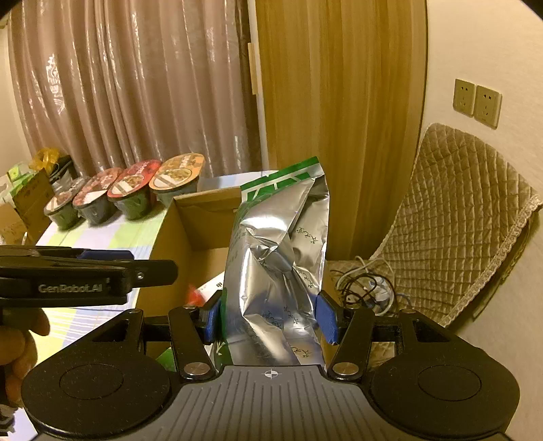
**Find the depth of the quilted fabric chair @ column 468, row 210. Round it. Answer in a sentence.**
Seen from the camera, the quilted fabric chair @ column 468, row 210 lies at a depth of 45 centimetres.

**The crinkled silver foil pouch @ column 278, row 265 is how far from the camera? Round it. Answer in a sentence.**
The photo places the crinkled silver foil pouch @ column 278, row 265 at a depth of 12 centimetres.

**Which is closest to the camera between pixel column 409, row 85 and pixel column 192, row 40? Answer in a sentence.**
Between pixel column 192, row 40 and pixel column 409, row 85, the nearer to the camera turns out to be pixel column 409, row 85.

**Depth comparison between pixel column 436, row 252 and pixel column 201, row 144: which is farther? Answer in a sentence.**
Looking at pixel column 436, row 252 and pixel column 201, row 144, the one further back is pixel column 201, row 144.

**Identify the one closer to the camera: pixel column 114, row 165 or pixel column 374, row 180. Answer in a sentence.**
Of the two, pixel column 114, row 165 and pixel column 374, row 180, the one nearest the camera is pixel column 374, row 180.

